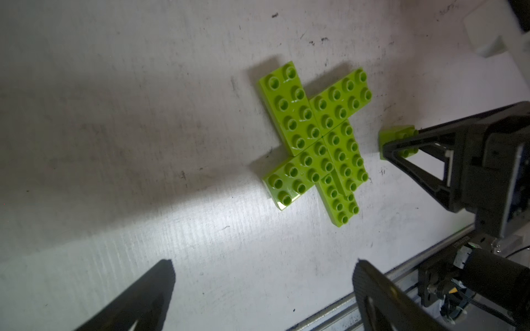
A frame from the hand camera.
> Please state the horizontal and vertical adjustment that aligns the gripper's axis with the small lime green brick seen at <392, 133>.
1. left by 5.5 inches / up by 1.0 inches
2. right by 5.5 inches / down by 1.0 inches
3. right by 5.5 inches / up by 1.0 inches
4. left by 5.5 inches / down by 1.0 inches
3
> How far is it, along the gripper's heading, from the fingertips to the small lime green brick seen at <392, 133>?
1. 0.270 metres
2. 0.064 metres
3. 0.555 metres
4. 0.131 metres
4
